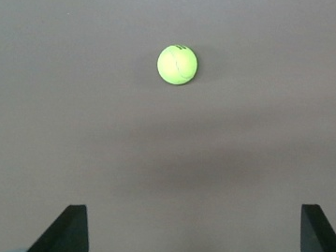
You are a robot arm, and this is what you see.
Looking down the gripper's axis, the fingertips are behind the ball at (178, 64) by 425 mm.
To line the gripper up with the ball at (178, 64), it needs to move 55 mm to the left.
